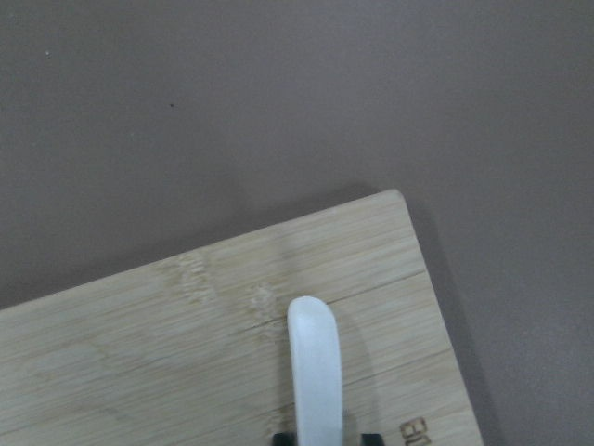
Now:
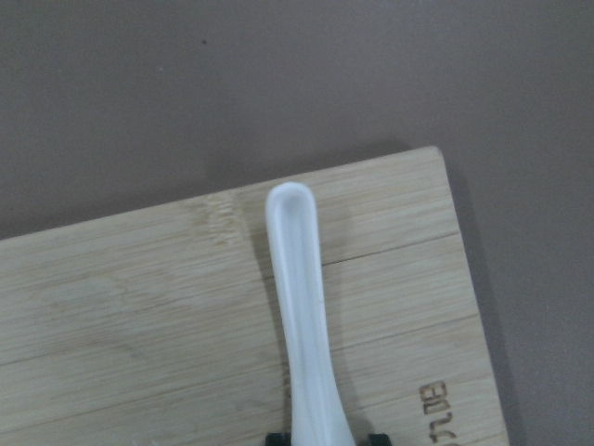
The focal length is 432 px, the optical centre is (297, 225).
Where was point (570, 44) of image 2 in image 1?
[521, 75]
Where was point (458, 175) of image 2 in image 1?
[423, 211]
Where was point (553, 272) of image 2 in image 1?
[524, 298]
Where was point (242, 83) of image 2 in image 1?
[207, 141]
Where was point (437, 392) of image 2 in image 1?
[417, 428]
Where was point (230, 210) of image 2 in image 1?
[202, 268]
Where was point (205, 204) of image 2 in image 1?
[178, 265]
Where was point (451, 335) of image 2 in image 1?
[427, 372]
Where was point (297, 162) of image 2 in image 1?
[266, 212]
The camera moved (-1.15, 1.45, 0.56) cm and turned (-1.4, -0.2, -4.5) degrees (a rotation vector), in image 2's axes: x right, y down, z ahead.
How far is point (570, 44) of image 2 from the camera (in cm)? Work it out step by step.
Same point in image 1: (521, 75)
Lens distortion: small
With the camera's turn undone = (521, 75) rotated by (1.4, 0.2, 4.5) degrees = (536, 81)
Shift in y = 81 - 44 = 37 px
Pixels from centre = 81 - 225 = -144 px
Depth = (focal length * move down - pixels from centre * move ahead) / shift = (432 * 1.45 - (-144) * 0.56) / 37 = (626.4 - (-80.64)) / 37 = 707.04 / 37 = 19.1 cm
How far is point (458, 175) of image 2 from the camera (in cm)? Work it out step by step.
Same point in image 1: (423, 211)
Lens distortion: small
With the camera's turn undone = (423, 211) rotated by (1.4, 0.2, 4.5) degrees = (426, 210)
Shift in y = 210 - 175 = 35 px
Pixels from centre = 210 - 225 = -15 px
Depth = (focal length * move down - pixels from centre * move ahead) / shift = (432 * 1.45 - (-15) * 0.56) / 35 = (626.4 - (-8.4)) / 35 = 634.8 / 35 = 18.1 cm
